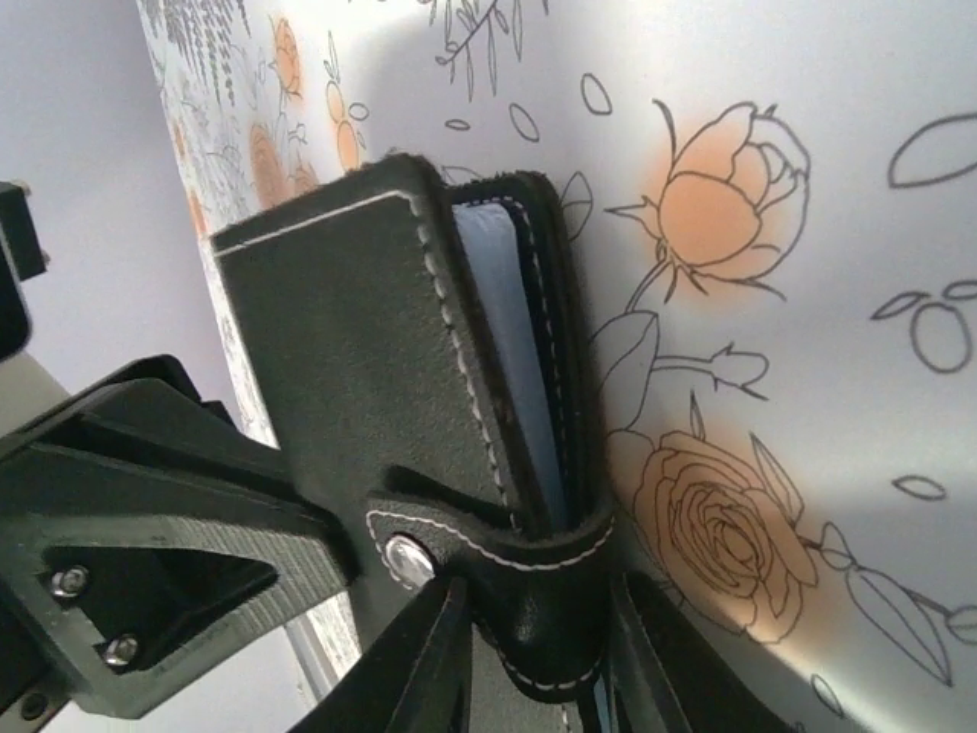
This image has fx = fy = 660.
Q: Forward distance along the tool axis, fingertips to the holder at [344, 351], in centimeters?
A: 1.1 cm
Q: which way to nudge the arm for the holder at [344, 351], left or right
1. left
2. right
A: 1
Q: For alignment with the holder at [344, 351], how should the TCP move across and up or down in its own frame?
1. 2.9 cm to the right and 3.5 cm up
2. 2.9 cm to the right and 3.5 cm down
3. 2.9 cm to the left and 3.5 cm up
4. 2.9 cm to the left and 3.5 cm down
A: 3
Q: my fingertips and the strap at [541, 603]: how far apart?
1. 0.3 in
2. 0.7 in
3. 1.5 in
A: 2
